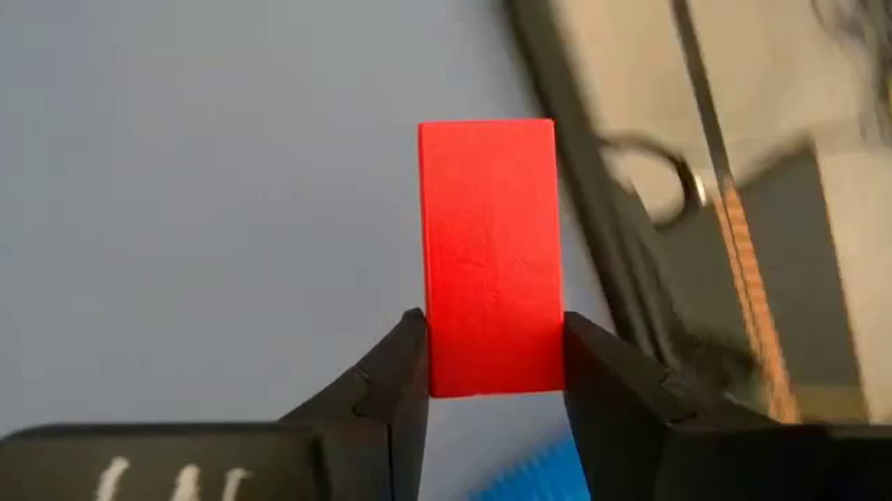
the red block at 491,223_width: 27mm
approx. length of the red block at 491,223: 55mm
